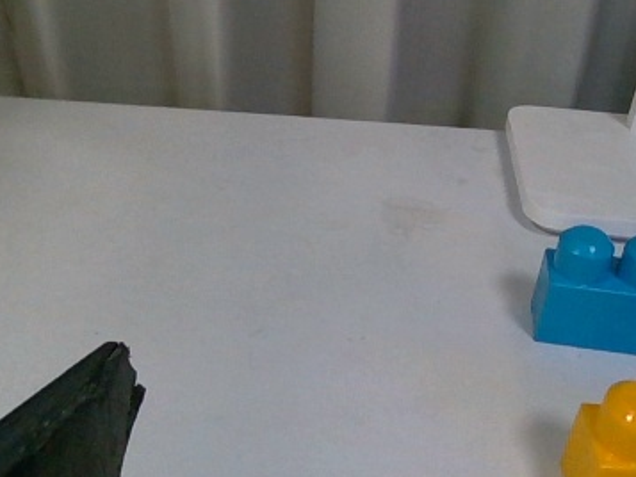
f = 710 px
Q1. Determine whether the spot at 533,328 is positioned farther from the camera than the spot at 462,194. Write 1 for yes and 0 for no.
A1. 0

Q2. Checking: how far is the spot at 522,50 from my camera right now (meters)? Round it.
A2. 0.59 metres

Q3. Please tell me the depth of the spot at 617,177 as seen from the camera. I need it in meters. Round it.
A3. 0.47 metres

Q4. how much behind the spot at 198,251 is the spot at 419,168
I need it in meters. Round it.
A4. 0.10 metres

Q5. If I'm looking through this camera, how far away is the spot at 599,107 (meters)? Round it.
A5. 0.62 metres

Q6. Length of the straight line joining the spot at 533,328 and the spot at 419,168 (meters)? Round it.
A6. 0.18 metres

Q7. How far from the spot at 522,50 is the spot at 599,107 (meters)? Round it.
A7. 0.09 metres

Q8. In the actual world, the spot at 617,177 is how far from the spot at 198,251 (meters)? Round it.
A8. 0.28 metres

